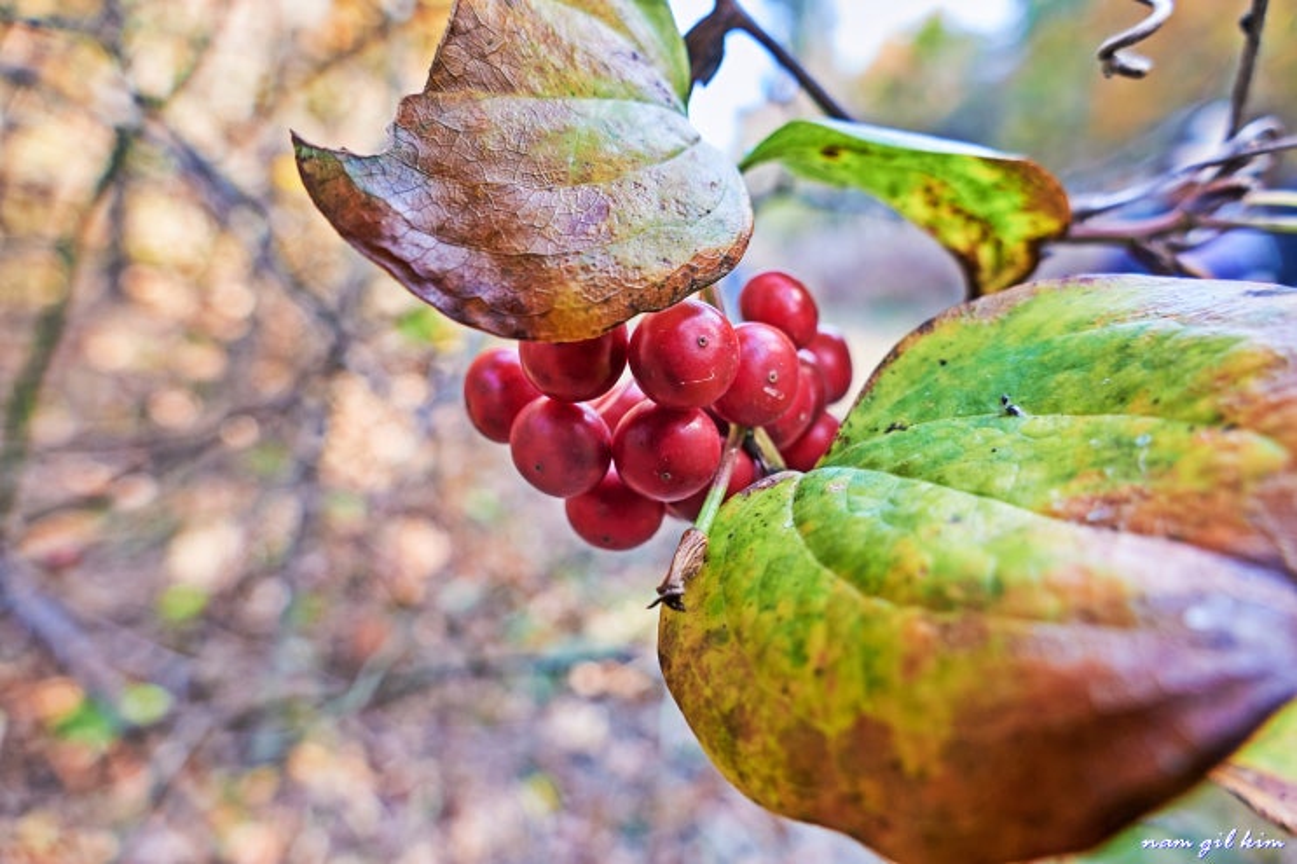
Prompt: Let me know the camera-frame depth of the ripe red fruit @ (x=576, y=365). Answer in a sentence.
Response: Along the camera's viewing axis, the ripe red fruit @ (x=576, y=365) is 8.0 centimetres out.

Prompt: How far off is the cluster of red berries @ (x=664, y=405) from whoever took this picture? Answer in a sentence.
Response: The cluster of red berries @ (x=664, y=405) appears at a camera distance of 8.3 centimetres.

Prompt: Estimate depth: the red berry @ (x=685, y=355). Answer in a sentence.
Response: In camera coordinates, the red berry @ (x=685, y=355) has a depth of 7.7 centimetres.

